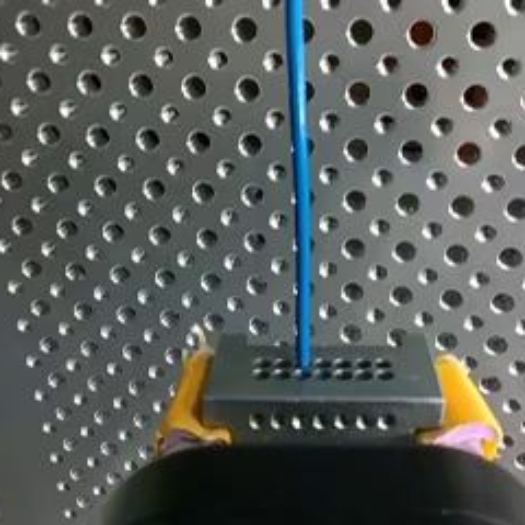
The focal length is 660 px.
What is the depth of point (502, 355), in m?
0.28
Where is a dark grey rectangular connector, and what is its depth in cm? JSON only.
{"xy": [366, 397], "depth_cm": 11.0}
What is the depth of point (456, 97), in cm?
22.9
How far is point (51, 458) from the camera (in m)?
0.34
